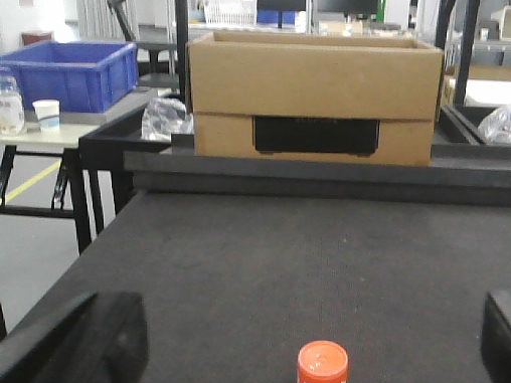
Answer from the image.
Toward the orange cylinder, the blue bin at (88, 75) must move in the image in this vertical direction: down.
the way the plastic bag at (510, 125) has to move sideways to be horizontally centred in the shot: left.
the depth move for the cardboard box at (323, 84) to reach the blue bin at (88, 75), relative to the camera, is farther
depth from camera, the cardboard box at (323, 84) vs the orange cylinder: farther
